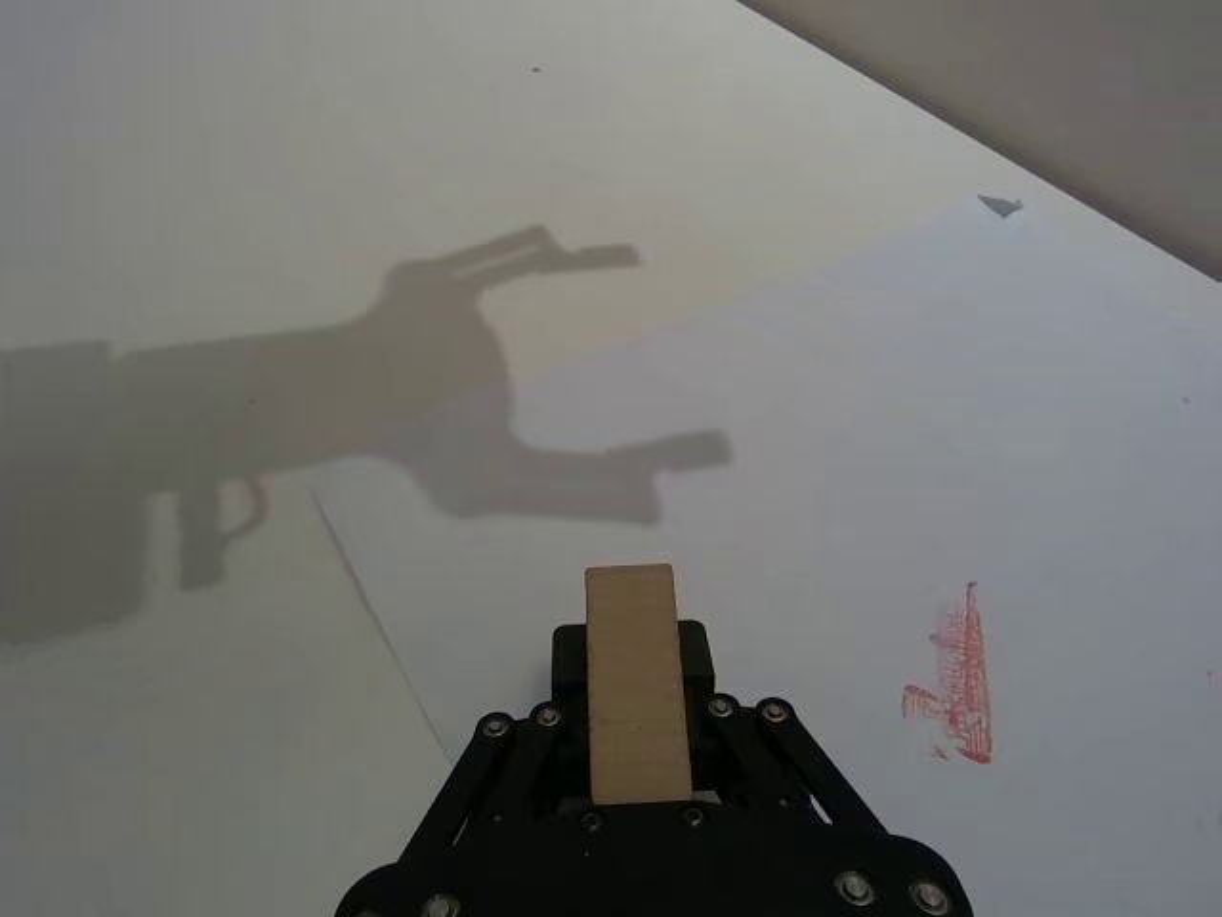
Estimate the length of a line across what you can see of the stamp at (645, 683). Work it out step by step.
Actual span ≈ 1.7 cm
Opposite edges: (589, 685), (682, 682)
Span in the image = √((682 − 589)² + (685 − 682)²) = 93 px
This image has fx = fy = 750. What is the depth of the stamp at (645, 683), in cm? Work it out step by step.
Distance = focal length × actual span ÷ span in the image = 750 × 1.7 ÷ 93 = 13.7 cm
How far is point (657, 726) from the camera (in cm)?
13.4
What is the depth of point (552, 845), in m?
0.104
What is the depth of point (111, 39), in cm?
27.9
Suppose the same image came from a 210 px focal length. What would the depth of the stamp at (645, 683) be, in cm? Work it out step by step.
Distance = focal length × actual span ÷ span in the image = 210 × 1.7 ÷ 93 = 3.8 cm
